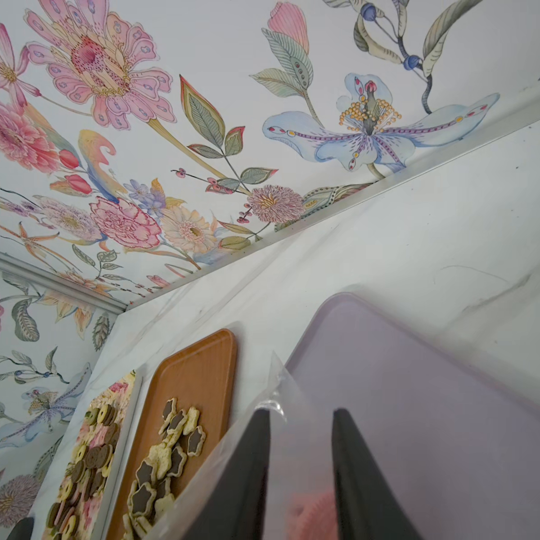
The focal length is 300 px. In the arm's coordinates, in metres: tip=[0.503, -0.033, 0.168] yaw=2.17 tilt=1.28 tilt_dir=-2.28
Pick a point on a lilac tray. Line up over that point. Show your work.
Lilac tray: at (486, 467)
Where the gripper would land: (466, 486)
Offset right in the image: about 0.015 m
Offset up in the image: about 0.007 m
Image right, in the arm's axes = (cos(yaw), sin(yaw)) = (cos(2.17), sin(2.17)) = (-0.564, 0.826)
Image up, in the arm's axes = (-sin(yaw), cos(yaw)) = (-0.826, -0.564)
Move = offset right * image right + offset up * image up = 0.015 * (-0.564, 0.826) + 0.007 * (-0.826, -0.564) = (-0.014, 0.008) m
Target = tip + move = (0.503, -0.033) + (-0.014, 0.008) = (0.489, -0.025) m
Distance to move = sqrt((-0.014)^2 + 0.008^2) = 0.016 m
Lined up already (within 0.02 m)? 0.016 < 0.02, so yes
